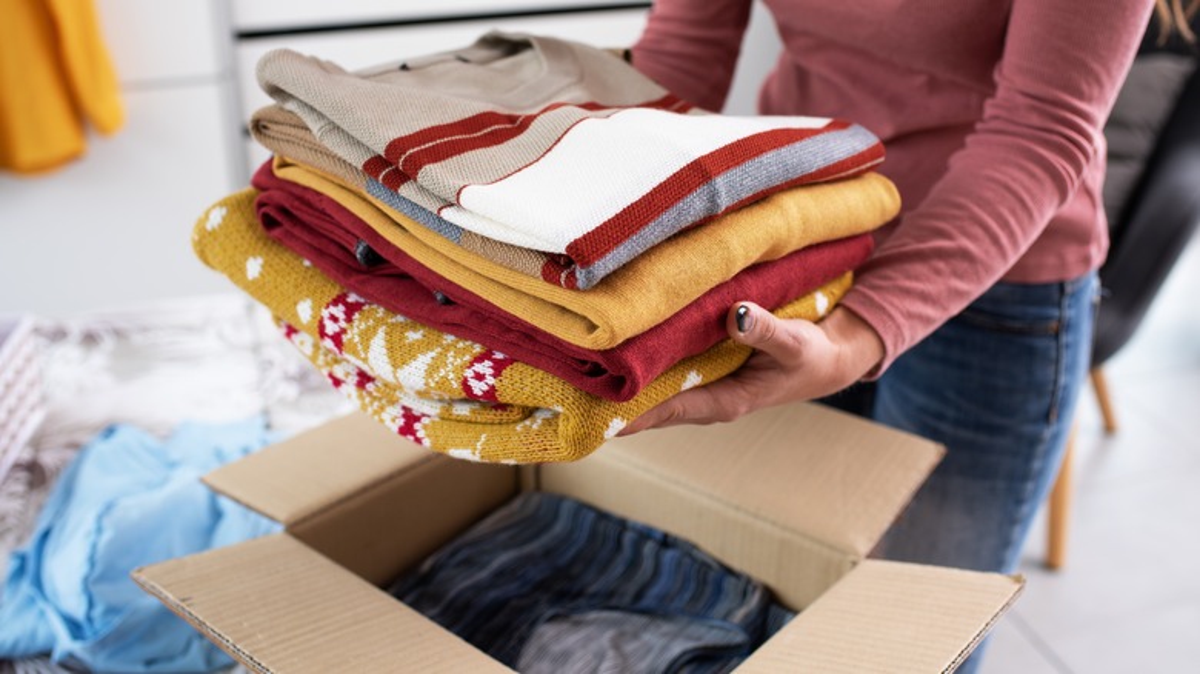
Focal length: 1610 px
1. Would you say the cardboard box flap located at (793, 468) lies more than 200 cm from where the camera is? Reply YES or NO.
NO
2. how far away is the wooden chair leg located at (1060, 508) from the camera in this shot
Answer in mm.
Roughly 1907 mm from the viewpoint.
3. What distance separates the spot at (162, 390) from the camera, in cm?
Roughly 210.2 cm.
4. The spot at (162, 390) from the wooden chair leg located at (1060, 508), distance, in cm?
Around 114.0 cm, point to point.
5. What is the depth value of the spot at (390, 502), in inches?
It's roughly 45.7 in from the lens.
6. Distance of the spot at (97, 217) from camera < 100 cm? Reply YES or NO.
NO
